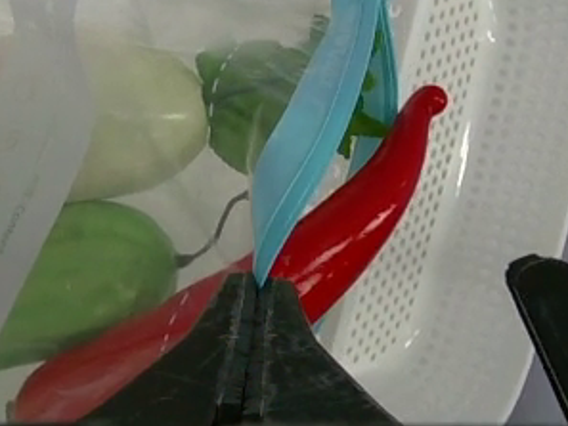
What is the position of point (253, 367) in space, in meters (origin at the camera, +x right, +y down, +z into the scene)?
(-0.004, 0.020, 0.097)

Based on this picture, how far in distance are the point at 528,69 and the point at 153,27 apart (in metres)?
0.307

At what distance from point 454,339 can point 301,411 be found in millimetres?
483

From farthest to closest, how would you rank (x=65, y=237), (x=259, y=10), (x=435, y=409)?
(x=435, y=409)
(x=259, y=10)
(x=65, y=237)

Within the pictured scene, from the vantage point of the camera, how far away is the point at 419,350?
1.802 ft

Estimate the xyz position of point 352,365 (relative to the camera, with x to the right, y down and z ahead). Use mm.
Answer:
(47, 103, 507)

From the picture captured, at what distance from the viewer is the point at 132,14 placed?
12.81 inches

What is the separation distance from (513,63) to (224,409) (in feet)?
1.652

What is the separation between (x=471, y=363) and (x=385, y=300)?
79 mm

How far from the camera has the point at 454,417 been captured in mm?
510

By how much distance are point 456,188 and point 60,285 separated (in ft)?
1.261

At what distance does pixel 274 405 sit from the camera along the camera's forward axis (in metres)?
0.083

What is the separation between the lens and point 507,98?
21.27 inches

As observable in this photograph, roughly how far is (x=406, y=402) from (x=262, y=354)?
44.2 centimetres

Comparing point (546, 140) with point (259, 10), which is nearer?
point (259, 10)

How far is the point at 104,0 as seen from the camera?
12.39 inches

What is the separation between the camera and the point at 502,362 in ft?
1.716

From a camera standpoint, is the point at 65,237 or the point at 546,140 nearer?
the point at 65,237

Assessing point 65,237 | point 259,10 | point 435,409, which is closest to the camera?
point 65,237

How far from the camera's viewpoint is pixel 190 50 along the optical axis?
1.140ft

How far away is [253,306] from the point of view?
126mm

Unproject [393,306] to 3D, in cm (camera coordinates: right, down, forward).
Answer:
(7.7, 6.6, 52.7)
